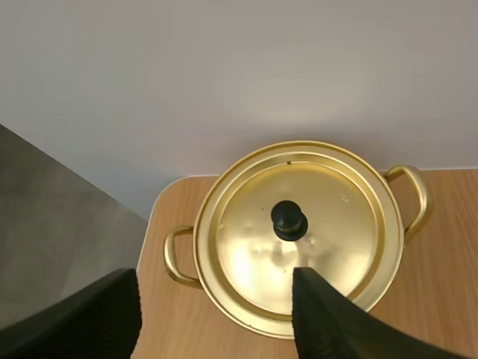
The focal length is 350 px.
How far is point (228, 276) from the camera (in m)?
0.285
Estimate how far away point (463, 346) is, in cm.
28.2
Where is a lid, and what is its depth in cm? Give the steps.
Location: (334, 217)
Opposite edges: (199, 270), (394, 201)
Apparent size = √((394 - 199)² + (270 - 201)²) = 207 px
Real size ≈ 16.6 cm
Distance = focal length × real size / apparent size = 350 × 16.6 / 207 = 28.1 cm
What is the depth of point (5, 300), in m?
1.290
